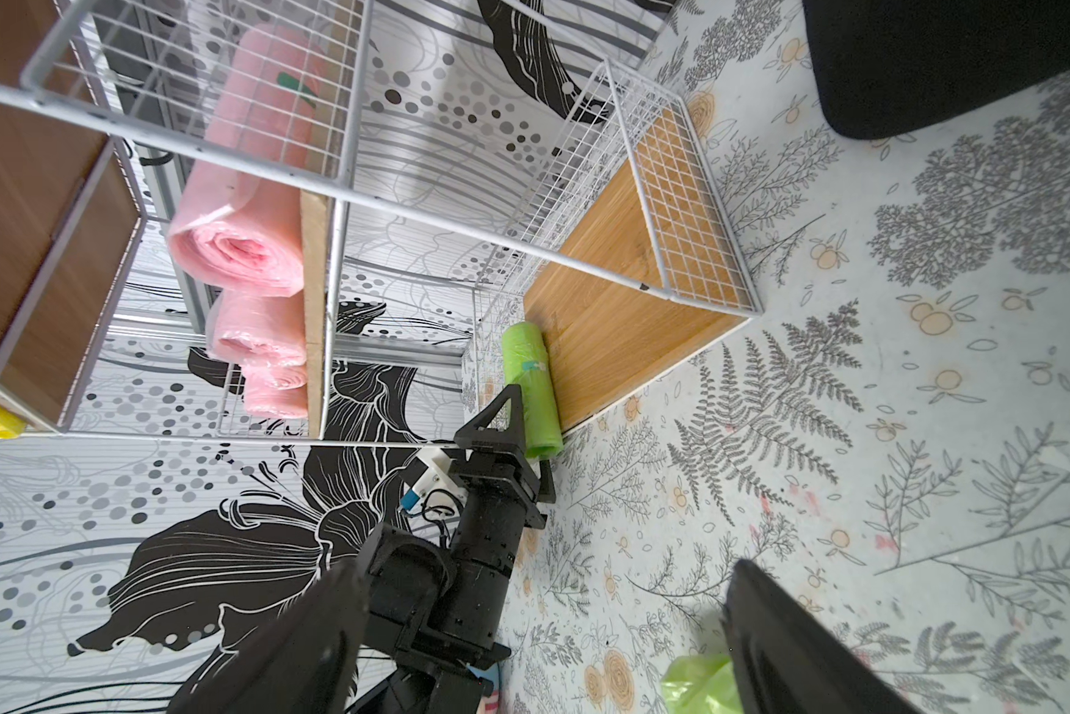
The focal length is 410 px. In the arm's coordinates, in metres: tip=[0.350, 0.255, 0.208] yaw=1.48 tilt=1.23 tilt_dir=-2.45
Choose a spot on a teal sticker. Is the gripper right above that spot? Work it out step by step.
Teal sticker: at (287, 81)
Spot straight below the gripper: (942, 532)
Error right in the image ≈ -0.113 m
Error up in the image ≈ 0.197 m
Image right, in the arm's axes = (cos(yaw), sin(yaw)) = (cos(1.48), sin(1.48)) = (0.091, 0.996)
Image up, in the arm's axes = (-sin(yaw), cos(yaw)) = (-0.996, 0.091)
Move = error right × image right + error up × image up = -0.113 × (0.091, 0.996) + 0.197 × (-0.996, 0.091) = (-0.206, -0.095) m
Target = tip + move = (0.350, 0.255) + (-0.206, -0.095) = (0.144, 0.160) m
Distance to move = √((-0.206)² + (-0.095)²) = 0.227 m
Lined up (within 0.02 m)? 0.227 ≥ 0.02, so no
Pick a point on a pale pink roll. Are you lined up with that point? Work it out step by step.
Pale pink roll: at (254, 328)
Spot straight below the gripper: (942, 532)
Error right in the image ≈ -0.168 m
Error up in the image ≈ 0.091 m
Image right, in the arm's axes = (cos(yaw), sin(yaw)) = (cos(1.48), sin(1.48)) = (0.091, 0.996)
Image up, in the arm's axes = (-sin(yaw), cos(yaw)) = (-0.996, 0.091)
Move = error right × image right + error up × image up = -0.168 × (0.091, 0.996) + 0.091 × (-0.996, 0.091) = (-0.106, -0.159) m
Target = tip + move = (0.350, 0.255) + (-0.106, -0.159) = (0.244, 0.096) m
Distance to move = √((-0.106)² + (-0.159)²) = 0.191 m
Lined up (within 0.02 m)? 0.191 ≥ 0.02, so no
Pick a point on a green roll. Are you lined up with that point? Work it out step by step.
Green roll: at (523, 349)
Spot straight below the gripper: (942, 532)
Error right in the image ≈ -0.313 m
Error up in the image ≈ 0.143 m
Image right, in the arm's axes = (cos(yaw), sin(yaw)) = (cos(1.48), sin(1.48)) = (0.091, 0.996)
Image up, in the arm's axes = (-sin(yaw), cos(yaw)) = (-0.996, 0.091)
Move = error right × image right + error up × image up = -0.313 × (0.091, 0.996) + 0.143 × (-0.996, 0.091) = (-0.171, -0.299) m
Target = tip + move = (0.350, 0.255) + (-0.171, -0.299) = (0.179, -0.044) m
Distance to move = √((-0.171)² + (-0.299)²) = 0.344 m
Lined up (within 0.02 m)? 0.344 ≥ 0.02, so no
